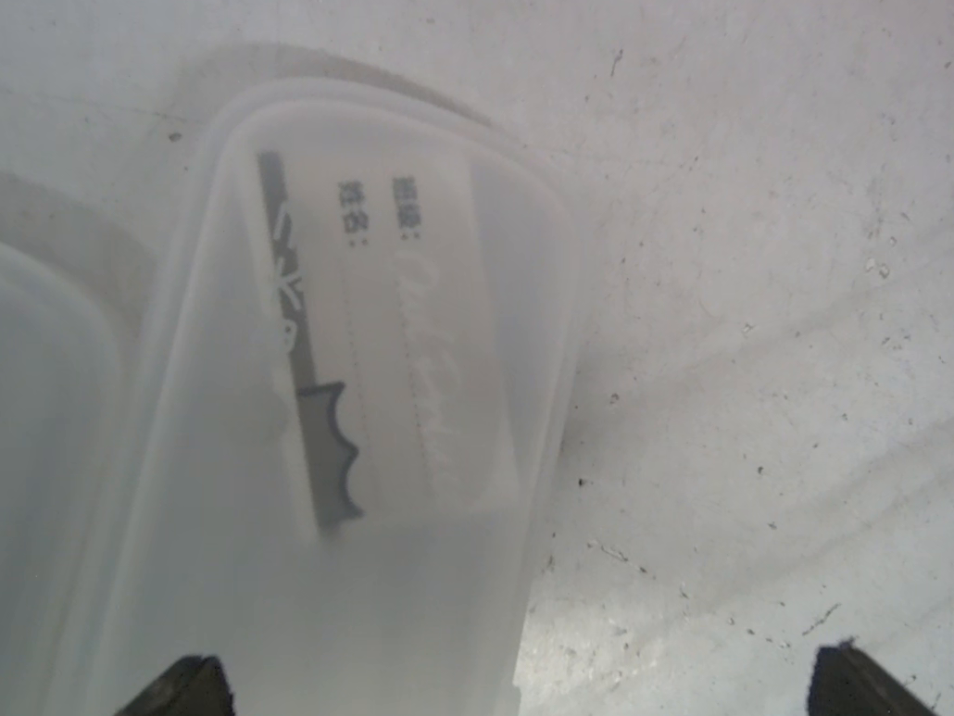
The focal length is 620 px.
* **lateral correction for the white label at (380,333):** left
* **fingertips to the white label at (380,333) along approach axis:** 4.4 cm
* **Up or down in image to aim the fingers at the white label at (380,333):** up
